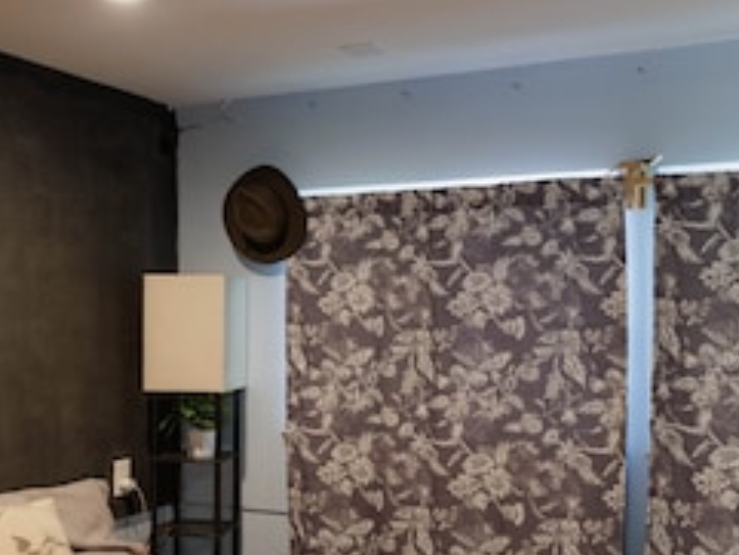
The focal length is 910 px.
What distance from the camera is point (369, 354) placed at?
362 centimetres

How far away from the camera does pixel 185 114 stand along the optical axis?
4179 mm

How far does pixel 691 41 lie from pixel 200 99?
2035 millimetres

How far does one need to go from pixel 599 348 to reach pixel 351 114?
1.41 meters

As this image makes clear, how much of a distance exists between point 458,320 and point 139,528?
1.67 metres

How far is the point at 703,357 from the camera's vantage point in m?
3.08

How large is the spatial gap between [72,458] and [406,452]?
4.35 ft

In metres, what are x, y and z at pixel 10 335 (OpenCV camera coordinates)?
(-1.31, 0.22, 3.31)

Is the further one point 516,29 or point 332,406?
point 332,406

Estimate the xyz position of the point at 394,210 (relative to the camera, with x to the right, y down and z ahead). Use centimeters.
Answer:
(10, -25, 362)

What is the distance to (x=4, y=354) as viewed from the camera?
10.8 feet

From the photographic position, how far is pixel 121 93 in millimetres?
3910

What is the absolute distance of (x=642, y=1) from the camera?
2828 mm

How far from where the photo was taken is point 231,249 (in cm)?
404

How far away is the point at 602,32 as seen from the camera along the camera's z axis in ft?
10.3

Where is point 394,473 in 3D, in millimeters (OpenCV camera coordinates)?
(97, 785, 3529)

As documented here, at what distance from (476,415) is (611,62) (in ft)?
4.55

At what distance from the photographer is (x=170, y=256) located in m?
4.14

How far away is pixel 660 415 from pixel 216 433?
69.8 inches
